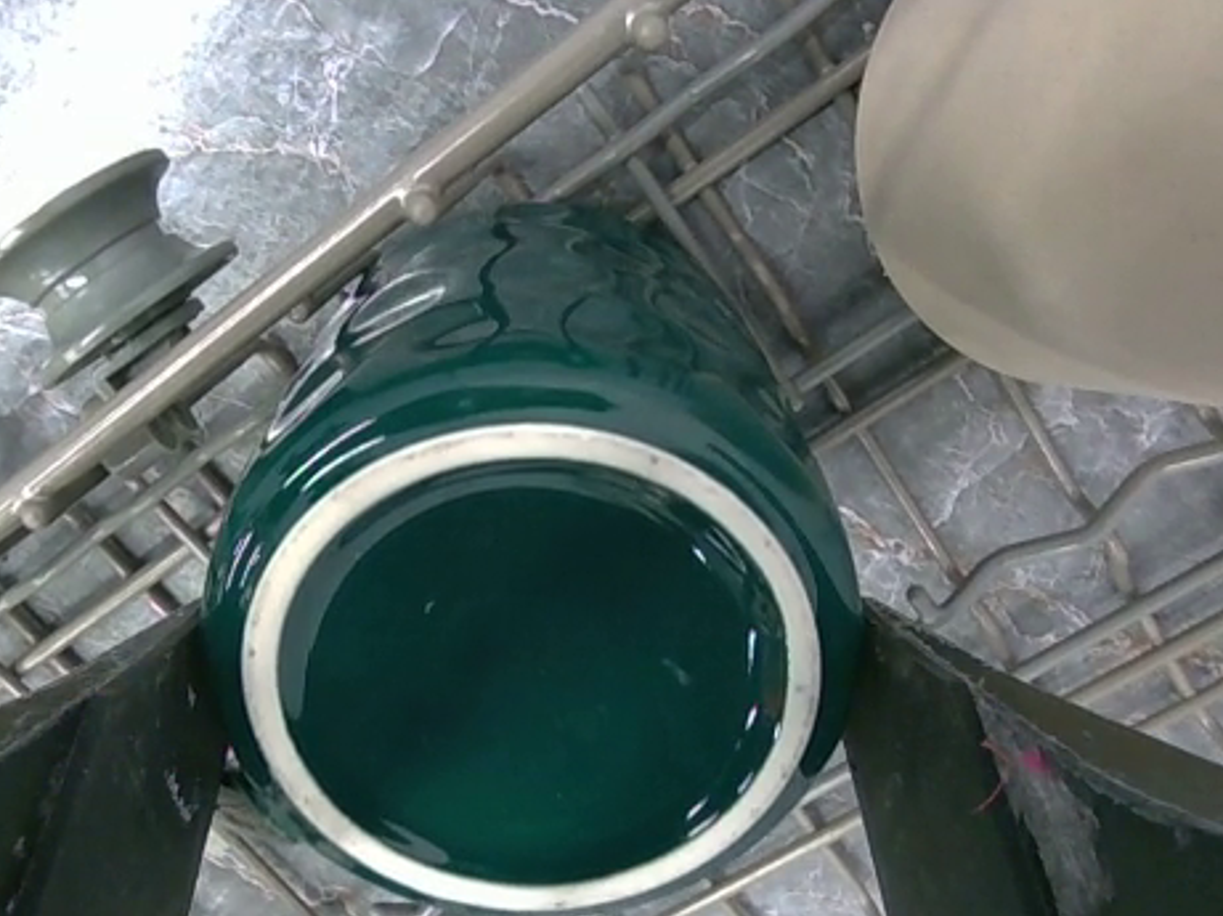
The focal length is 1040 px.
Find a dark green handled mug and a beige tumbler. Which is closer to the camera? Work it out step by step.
Dark green handled mug: at (531, 688), depth ~ 12.7 cm
Beige tumbler: at (1147, 104), depth ~ 10.4 cm
Comparison: 10.4 < 12.7
Closer: beige tumbler
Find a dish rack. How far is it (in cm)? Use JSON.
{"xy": [415, 195], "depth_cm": 10.5}
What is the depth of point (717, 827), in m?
0.13
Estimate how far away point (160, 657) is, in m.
0.12
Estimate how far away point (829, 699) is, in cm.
12.6
